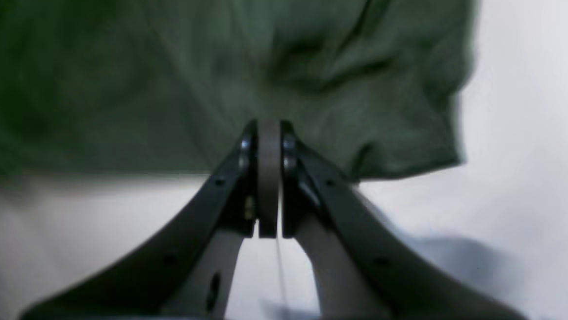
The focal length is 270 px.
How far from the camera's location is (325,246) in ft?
0.235

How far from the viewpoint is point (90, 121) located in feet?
0.795

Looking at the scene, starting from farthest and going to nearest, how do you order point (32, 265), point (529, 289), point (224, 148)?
point (32, 265) > point (224, 148) > point (529, 289)

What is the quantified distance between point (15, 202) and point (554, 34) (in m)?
0.473

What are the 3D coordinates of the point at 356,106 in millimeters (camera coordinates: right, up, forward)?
(44, 33, 167)

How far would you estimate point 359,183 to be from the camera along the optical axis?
167mm

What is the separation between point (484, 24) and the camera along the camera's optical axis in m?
0.146

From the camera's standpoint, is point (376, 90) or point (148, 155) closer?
point (376, 90)

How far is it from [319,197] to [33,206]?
1.131ft

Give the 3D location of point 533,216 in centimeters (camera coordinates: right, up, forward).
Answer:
(12.8, -2.9, 14.1)

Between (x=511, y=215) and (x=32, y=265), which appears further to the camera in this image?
(x=32, y=265)

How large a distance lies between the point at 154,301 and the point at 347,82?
155 millimetres

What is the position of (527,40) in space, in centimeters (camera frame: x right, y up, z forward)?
(12.4, 6.1, 14.1)

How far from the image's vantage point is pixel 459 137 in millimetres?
151

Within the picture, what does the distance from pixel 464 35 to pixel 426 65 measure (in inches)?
0.91

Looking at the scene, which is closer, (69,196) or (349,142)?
(349,142)

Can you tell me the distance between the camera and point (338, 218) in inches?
2.69

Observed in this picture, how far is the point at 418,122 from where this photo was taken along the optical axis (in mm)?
156

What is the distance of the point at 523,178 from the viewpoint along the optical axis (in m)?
0.142

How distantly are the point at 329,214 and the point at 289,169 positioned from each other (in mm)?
27

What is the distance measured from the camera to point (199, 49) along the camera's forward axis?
20.0 cm

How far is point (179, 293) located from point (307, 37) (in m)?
0.162

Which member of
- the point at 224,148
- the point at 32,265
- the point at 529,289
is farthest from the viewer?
the point at 32,265
